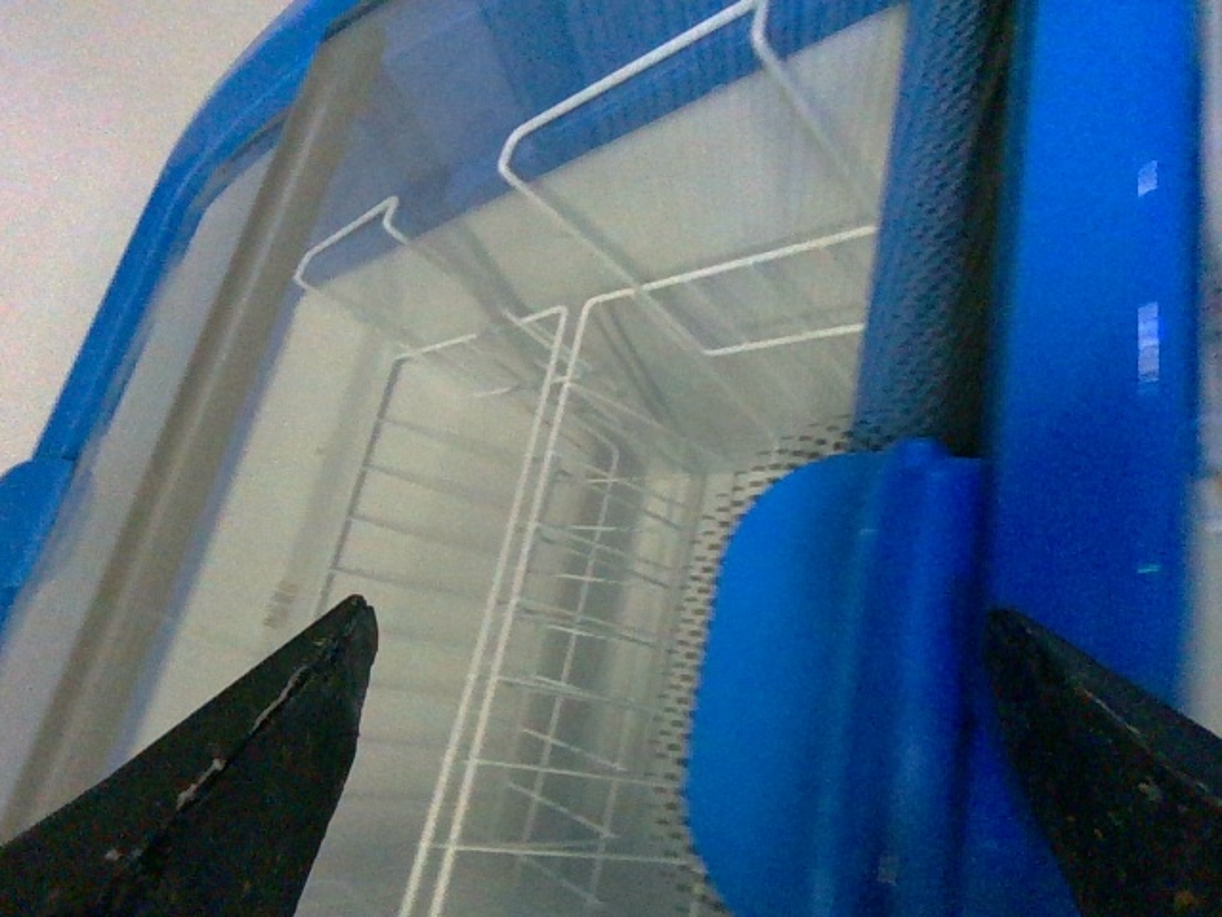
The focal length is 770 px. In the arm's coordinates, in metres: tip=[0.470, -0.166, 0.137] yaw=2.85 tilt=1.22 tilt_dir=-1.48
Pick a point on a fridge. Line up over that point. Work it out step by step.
Fridge: pixel (499, 287)
Spot straight below the gripper: (758, 660)
Gap right in the image: about -0.226 m
Gap up in the image: about 0.297 m
Image right, in the arm's axes = (cos(yaw), sin(yaw)) = (cos(2.85), sin(2.85)) = (-0.958, 0.287)
Image up, in the arm's axes = (-sin(yaw), cos(yaw)) = (-0.287, -0.958)
Move = gap right * image right + gap up * image up = -0.226 * (-0.958, 0.287) + 0.297 * (-0.287, -0.958) = (0.131, -0.349) m
Target = tip + move = (0.470, -0.166) + (0.131, -0.349) = (0.601, -0.515) m
Length of the move = sqrt(0.131^2 + (-0.349)^2) = 0.373 m
Lined up before moving (within 0.02 m)? 0.373 >= 0.02, so no
